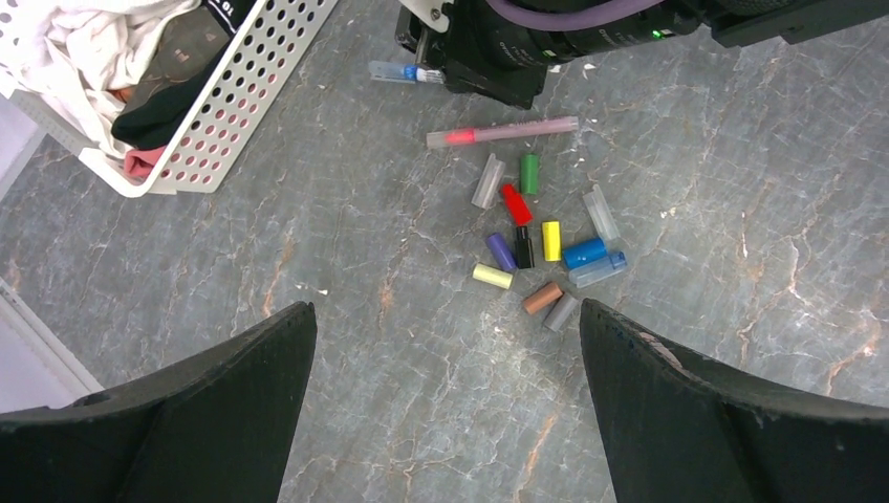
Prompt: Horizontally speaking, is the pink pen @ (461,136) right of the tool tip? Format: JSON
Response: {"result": true}

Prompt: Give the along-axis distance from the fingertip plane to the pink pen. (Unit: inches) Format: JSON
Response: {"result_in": 8.5}

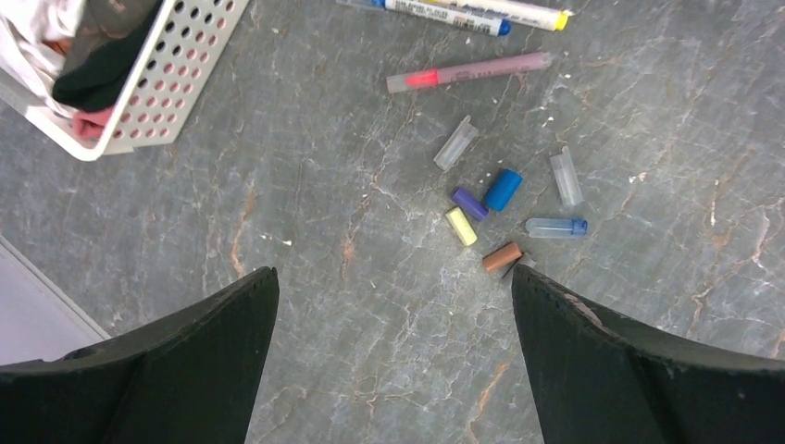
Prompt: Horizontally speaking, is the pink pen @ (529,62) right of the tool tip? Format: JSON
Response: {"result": true}

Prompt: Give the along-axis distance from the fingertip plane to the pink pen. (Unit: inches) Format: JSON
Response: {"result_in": 7.4}

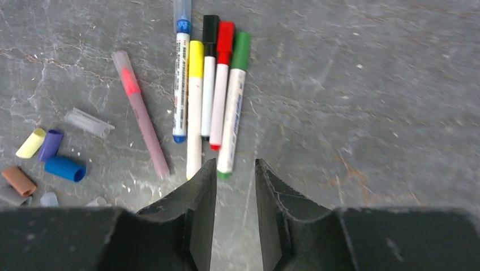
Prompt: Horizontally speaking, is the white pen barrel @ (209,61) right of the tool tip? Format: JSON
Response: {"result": false}

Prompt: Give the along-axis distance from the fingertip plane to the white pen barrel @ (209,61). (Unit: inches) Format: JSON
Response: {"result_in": 3.7}

